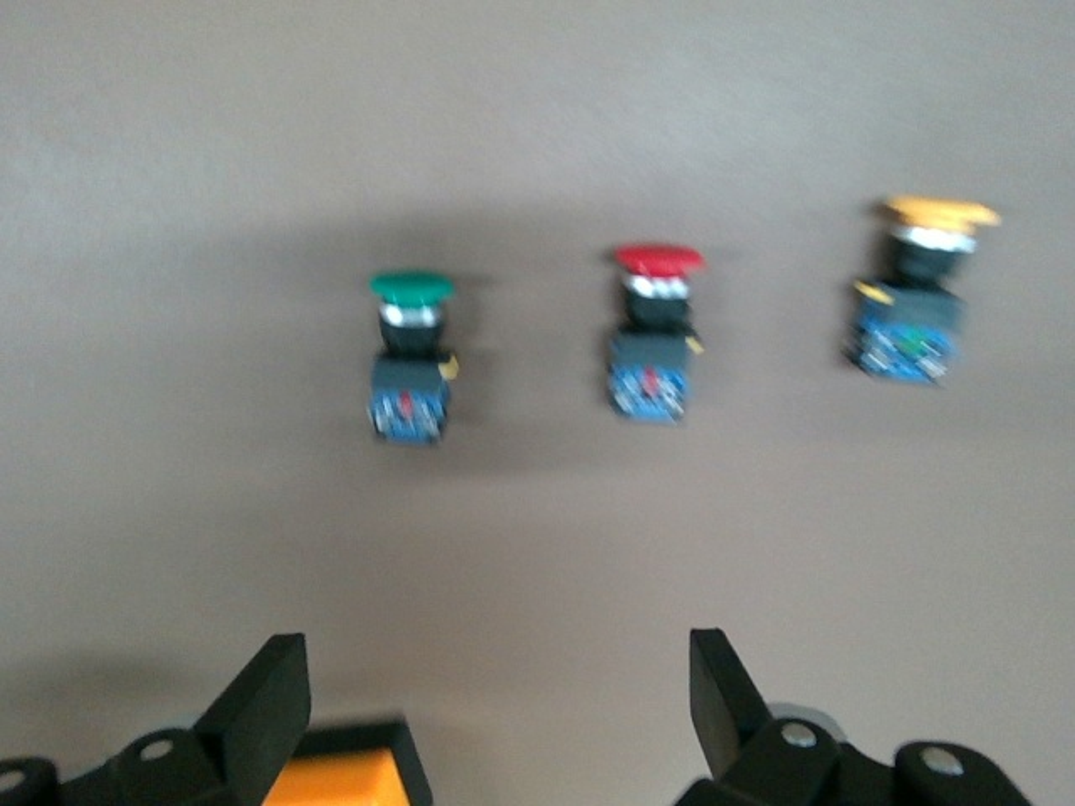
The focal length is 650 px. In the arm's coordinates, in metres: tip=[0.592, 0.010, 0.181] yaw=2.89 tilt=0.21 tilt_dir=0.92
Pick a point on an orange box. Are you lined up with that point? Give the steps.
Orange box: pixel (346, 779)
Where the gripper would land: (546, 414)
Gap right in the image ≈ -0.112 m
Gap up in the image ≈ -0.207 m
Image right, in the arm's axes = (cos(yaw), sin(yaw)) = (cos(2.89), sin(2.89)) = (-0.969, 0.249)
Image up, in the arm's axes = (-sin(yaw), cos(yaw)) = (-0.249, -0.969)
Move = gap right × image right + gap up × image up = -0.112 × (-0.969, 0.249) + (-0.207) × (-0.249, -0.969) = (0.160, 0.173) m
New position = tip + move = (0.592, 0.010) + (0.160, 0.173) = (0.752, 0.183) m
Distance to move = √(0.160² + 0.173²) = 0.236 m
Lined up (within 0.02 m)? 0.236 ≥ 0.02, so no
